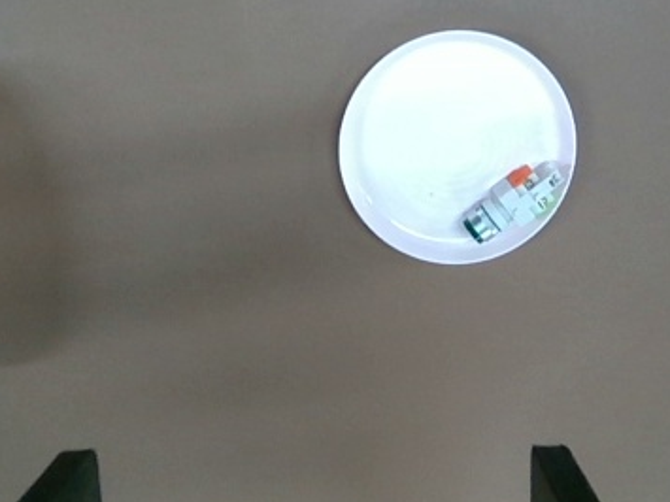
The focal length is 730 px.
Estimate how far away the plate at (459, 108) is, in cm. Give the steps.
Physical size ≈ 18.5 cm
Edge pixels: (340, 147), (576, 147)
Size in pixels = 576 − 340 = 236 px
Distance = focal length × physical size / size in pixels = 730 × 18.5 / 236 = 57.2 cm
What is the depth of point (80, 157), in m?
0.594
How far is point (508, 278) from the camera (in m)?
0.612
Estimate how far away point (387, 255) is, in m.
0.609
